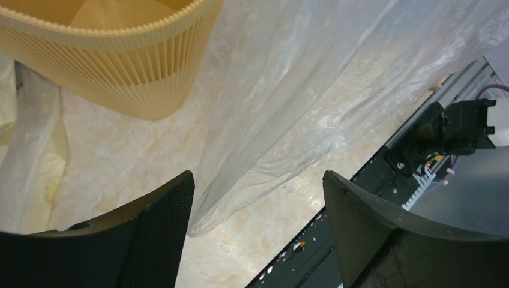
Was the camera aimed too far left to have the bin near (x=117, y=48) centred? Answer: no
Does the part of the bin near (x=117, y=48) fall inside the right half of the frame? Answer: no
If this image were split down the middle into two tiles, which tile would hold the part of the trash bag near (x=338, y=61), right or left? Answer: right
